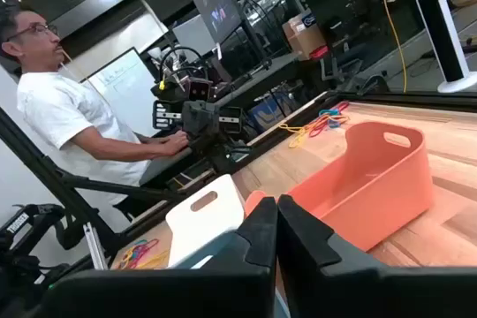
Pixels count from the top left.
Q: Verify: TCP axis passes within 5 cm of the orange basket near [367, 193].
A: Nope.
Q: At what distance from the camera does the orange basket near [367, 193] appear? Give it in centimetres.
A: It's about 27.2 cm away.
